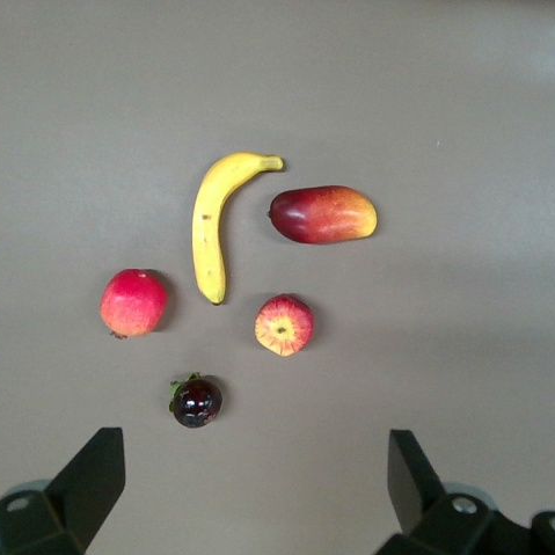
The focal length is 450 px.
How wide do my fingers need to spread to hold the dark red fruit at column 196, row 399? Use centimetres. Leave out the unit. 6
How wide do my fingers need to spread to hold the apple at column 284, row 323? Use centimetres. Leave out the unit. 7
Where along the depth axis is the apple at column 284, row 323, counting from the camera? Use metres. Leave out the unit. 0.51
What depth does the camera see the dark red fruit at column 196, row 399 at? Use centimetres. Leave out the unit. 54
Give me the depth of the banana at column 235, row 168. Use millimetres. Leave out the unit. 520
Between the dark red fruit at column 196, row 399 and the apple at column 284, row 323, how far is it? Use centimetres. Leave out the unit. 15
